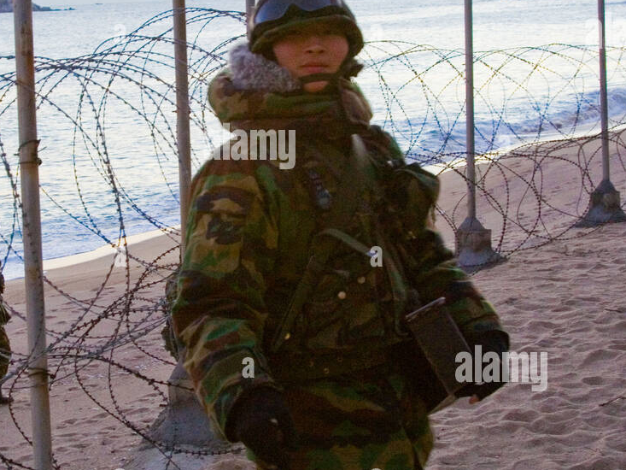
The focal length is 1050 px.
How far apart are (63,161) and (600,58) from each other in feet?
50.3

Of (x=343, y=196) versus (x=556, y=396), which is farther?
(x=556, y=396)

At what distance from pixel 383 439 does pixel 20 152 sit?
5.95 feet

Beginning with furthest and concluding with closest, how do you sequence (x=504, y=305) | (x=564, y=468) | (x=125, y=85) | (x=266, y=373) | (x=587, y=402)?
(x=125, y=85), (x=504, y=305), (x=587, y=402), (x=564, y=468), (x=266, y=373)

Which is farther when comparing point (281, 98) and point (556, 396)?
point (556, 396)

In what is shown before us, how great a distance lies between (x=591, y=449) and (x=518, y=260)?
14.5ft

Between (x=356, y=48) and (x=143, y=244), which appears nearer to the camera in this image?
(x=356, y=48)

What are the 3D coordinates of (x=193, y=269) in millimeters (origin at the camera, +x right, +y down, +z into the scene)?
(-269, 78, 2344)

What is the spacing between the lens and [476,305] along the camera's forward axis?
2706 millimetres

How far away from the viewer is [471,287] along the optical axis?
2.75 m

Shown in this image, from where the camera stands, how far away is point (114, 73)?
159 inches

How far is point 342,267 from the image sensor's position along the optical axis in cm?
246

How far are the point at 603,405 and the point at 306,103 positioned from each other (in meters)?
3.48

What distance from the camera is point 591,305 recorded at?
289 inches

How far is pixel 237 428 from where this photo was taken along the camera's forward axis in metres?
2.21

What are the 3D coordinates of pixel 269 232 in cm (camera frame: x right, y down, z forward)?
(-10, -1, 240)

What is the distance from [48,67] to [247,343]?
1.93m

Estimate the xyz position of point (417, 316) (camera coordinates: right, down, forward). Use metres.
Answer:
(0.25, 0.20, 2.55)

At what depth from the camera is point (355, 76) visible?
2724 millimetres

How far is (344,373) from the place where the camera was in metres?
2.50

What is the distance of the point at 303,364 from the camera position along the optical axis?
97.8 inches

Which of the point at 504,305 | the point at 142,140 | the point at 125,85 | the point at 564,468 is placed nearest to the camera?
the point at 564,468

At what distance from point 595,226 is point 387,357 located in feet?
26.3
